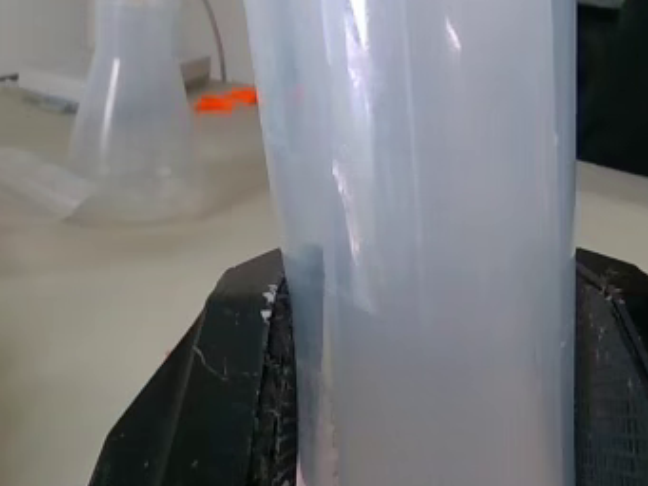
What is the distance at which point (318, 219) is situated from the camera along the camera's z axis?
8.2cm

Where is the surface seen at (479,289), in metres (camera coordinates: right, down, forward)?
(0.016, 0.005, 0.078)

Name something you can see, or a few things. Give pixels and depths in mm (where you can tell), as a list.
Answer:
- clear flask [135,101]
- syringe barrel [428,319]: 79 mm

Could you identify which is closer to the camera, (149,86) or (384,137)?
(384,137)

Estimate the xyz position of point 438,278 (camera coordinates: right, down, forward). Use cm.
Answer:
(1.2, 0.4, 7.8)

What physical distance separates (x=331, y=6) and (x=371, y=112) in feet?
0.038

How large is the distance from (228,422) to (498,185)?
36 millimetres

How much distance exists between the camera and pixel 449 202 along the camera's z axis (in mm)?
76

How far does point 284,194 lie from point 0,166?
391 millimetres

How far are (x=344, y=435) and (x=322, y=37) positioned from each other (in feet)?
0.145

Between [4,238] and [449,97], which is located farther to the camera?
[4,238]

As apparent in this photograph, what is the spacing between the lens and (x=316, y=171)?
3.17 inches

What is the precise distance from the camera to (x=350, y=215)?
0.260 feet

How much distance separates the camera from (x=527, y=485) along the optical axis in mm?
85

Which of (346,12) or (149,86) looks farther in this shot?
(149,86)

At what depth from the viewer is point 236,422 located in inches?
2.61

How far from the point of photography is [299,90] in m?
0.080

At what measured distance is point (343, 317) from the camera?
0.270ft
